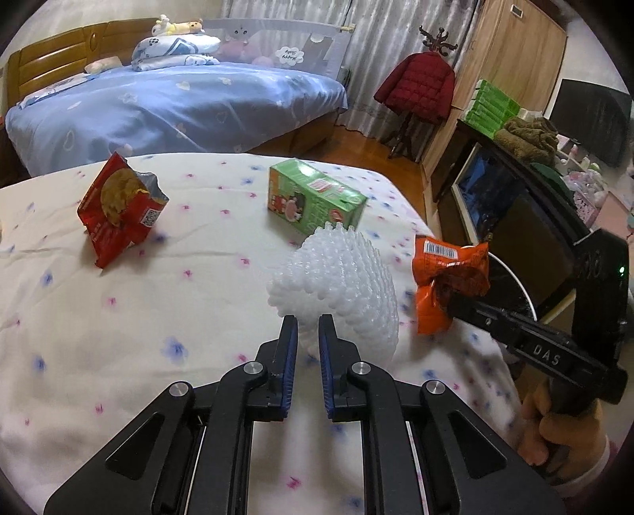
closest to lens, the flowered bed cover at [119, 341] or the red chip bag at [119, 210] ... flowered bed cover
the blue bed at [170, 107] z distance from camera (cm) ... 37
point-to-point distance the flowered bed cover at [119, 341]–the red chip bag at [119, 210] (cm) ... 9
